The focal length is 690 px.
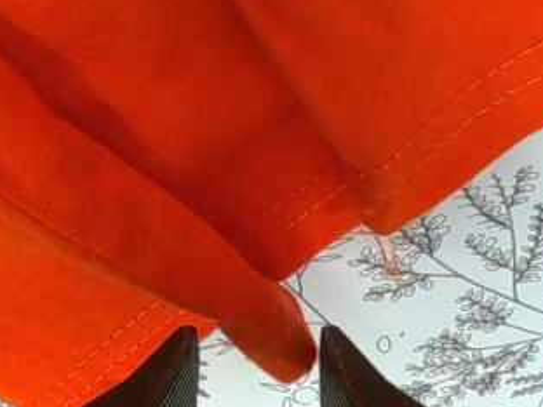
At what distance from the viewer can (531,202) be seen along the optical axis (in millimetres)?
165

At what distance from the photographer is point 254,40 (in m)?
0.130

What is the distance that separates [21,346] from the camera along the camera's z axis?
0.525 feet

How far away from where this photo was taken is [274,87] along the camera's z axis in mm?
135

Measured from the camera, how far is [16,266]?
0.484ft

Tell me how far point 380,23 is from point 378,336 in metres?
0.096

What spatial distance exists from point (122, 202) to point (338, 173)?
0.048 m

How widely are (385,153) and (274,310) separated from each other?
0.129ft

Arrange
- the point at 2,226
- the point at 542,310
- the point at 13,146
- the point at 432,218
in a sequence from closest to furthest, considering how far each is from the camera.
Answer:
the point at 13,146 → the point at 2,226 → the point at 432,218 → the point at 542,310

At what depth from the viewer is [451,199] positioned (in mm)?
162

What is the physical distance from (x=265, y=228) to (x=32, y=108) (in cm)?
5.8

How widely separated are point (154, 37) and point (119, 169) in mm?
25

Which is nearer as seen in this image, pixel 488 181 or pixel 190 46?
pixel 190 46

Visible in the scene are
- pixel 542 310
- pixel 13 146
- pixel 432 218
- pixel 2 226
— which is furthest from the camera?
pixel 542 310

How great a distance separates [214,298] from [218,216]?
25 mm

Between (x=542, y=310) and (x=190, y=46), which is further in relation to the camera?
(x=542, y=310)

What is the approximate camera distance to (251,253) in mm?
157

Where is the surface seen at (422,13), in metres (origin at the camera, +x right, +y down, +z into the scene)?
(0.027, -0.033, 0.123)

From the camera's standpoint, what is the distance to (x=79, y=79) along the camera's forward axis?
131 mm

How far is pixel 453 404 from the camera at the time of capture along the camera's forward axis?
21.0 cm

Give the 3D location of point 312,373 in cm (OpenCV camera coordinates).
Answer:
(1.2, 4.9, 19.4)

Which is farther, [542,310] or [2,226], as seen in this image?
[542,310]

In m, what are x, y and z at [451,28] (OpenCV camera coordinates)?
(0.033, -0.031, 0.126)
